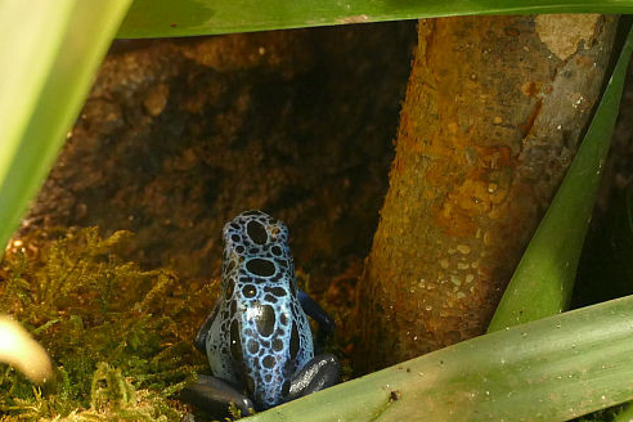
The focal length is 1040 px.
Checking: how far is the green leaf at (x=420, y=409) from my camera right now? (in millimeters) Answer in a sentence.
The depth of the green leaf at (x=420, y=409) is 186 millimeters.
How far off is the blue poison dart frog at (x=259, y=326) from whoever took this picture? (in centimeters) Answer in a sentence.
The range from the camera to the blue poison dart frog at (x=259, y=326) is 24.3 centimeters.
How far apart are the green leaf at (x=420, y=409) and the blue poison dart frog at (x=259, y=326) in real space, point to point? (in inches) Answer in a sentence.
The green leaf at (x=420, y=409) and the blue poison dart frog at (x=259, y=326) sit about 2.6 inches from each other.
